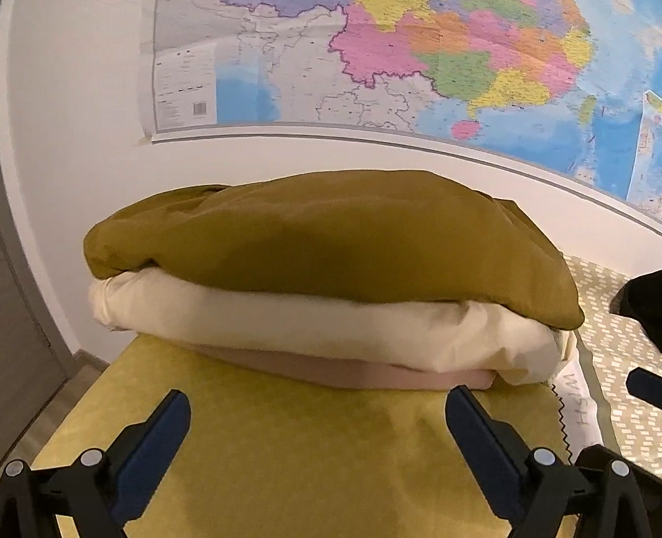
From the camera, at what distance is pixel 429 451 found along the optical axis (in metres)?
0.177

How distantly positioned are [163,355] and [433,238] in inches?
9.25

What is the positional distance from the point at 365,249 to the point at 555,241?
36.5 centimetres

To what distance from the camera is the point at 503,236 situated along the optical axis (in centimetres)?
20.4

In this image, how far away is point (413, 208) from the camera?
0.676 ft

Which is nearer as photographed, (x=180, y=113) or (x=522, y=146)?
(x=522, y=146)

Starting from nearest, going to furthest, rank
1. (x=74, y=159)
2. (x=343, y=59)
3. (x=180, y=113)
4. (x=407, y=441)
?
(x=407, y=441) < (x=343, y=59) < (x=180, y=113) < (x=74, y=159)

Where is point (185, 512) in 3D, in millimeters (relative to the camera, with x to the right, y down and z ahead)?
(-83, 137, 127)

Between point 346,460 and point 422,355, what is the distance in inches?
3.25

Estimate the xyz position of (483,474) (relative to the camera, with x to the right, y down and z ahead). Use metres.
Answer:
(0.049, 0.062, 0.075)

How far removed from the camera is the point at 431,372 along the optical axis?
0.212 m

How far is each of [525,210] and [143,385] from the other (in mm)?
493

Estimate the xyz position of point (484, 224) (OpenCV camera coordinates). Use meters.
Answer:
(0.109, -0.033, 0.205)

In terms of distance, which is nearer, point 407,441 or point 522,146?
point 407,441

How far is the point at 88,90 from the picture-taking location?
43.1 cm

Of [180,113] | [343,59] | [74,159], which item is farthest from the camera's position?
[74,159]

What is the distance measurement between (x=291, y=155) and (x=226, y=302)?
298 mm

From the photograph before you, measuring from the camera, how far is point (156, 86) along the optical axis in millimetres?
411

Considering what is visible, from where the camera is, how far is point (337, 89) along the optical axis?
0.365 metres

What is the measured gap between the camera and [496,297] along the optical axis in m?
0.192

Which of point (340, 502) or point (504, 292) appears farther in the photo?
point (504, 292)

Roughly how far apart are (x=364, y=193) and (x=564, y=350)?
0.707 ft

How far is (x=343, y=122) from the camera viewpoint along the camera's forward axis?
393mm
